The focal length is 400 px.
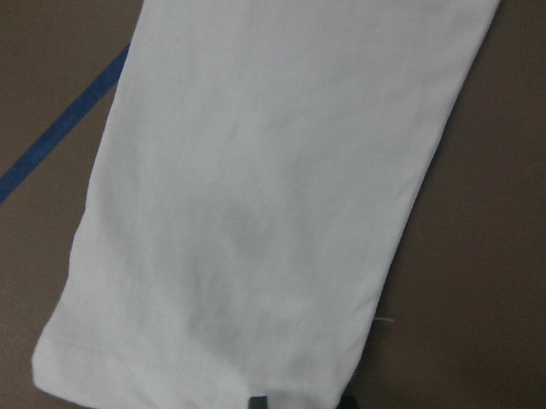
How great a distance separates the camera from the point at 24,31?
0.661 ft

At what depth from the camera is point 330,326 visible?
0.160 meters

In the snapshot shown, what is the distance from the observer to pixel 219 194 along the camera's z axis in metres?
0.175

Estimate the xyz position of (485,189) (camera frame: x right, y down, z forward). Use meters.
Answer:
(0.088, -0.007, 0.165)

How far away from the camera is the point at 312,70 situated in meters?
0.182

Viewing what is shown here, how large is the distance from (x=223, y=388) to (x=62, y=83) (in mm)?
161

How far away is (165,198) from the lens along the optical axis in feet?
0.580

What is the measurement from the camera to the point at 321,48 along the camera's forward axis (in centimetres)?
18.3

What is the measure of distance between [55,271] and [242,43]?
13.5cm

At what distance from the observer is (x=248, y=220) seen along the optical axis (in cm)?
17.1

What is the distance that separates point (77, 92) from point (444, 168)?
173 mm

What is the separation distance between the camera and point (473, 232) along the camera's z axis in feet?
0.531

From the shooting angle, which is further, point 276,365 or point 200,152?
point 200,152

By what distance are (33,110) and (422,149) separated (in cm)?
18.3

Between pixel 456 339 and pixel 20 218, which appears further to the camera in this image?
pixel 20 218

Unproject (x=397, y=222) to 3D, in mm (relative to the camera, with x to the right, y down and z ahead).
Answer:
(52, 7, 165)

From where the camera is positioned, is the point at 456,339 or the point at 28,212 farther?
the point at 28,212

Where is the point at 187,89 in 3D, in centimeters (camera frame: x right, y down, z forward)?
(-4.0, -5.5, 18.6)

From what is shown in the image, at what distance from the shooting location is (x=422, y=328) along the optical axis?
157 mm

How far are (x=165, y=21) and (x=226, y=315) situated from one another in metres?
0.143

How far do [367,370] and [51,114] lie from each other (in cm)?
18.4
